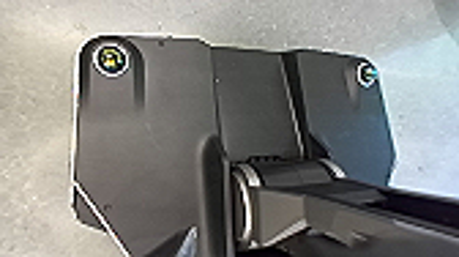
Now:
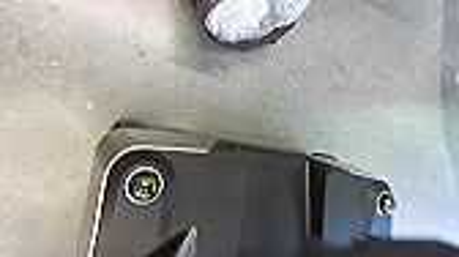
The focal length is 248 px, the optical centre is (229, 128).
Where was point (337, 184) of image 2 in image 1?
[309, 61]
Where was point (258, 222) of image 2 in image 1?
[237, 104]
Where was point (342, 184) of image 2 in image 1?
[317, 62]
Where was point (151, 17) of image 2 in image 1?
out of view
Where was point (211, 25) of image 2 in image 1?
out of view
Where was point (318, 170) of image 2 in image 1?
[289, 54]
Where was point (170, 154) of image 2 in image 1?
[134, 39]
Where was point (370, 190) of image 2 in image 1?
[348, 65]
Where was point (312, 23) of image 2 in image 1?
out of view
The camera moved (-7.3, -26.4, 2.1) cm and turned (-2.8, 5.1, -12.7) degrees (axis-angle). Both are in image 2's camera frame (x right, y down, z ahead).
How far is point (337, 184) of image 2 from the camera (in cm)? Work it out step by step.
Match in image 1: (309, 61)
Lens distortion: small
Corrected for the turn = (309, 61) rotated by (2.8, -5.1, 12.7) degrees = (300, 67)
Parallax in y = 67 - 184 = -117 px
Pixels from centre = 67 - 128 = -61 px
Depth = (focal length * move down - pixels from centre * move ahead) / parallax = (248 * (-26.4) - (-61) * 2.1) / (-117) = (-6547.2 - (-128.1)) / (-117) = -6419.1 / (-117) = 54.9 cm
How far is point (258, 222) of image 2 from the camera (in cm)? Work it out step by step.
Match in image 1: (237, 104)
Lens distortion: small
Corrected for the turn = (237, 104) rotated by (2.8, -5.1, 12.7) degrees = (222, 92)
Parallax in y = 92 - 222 = -130 px
Pixels from centre = 92 - 128 = -36 px
Depth = (focal length * move down - pixels from centre * move ahead) / parallax = (248 * (-26.4) - (-36) * 2.1) / (-130) = (-6547.2 - (-75.6)) / (-130) = -6471.6 / (-130) = 49.8 cm
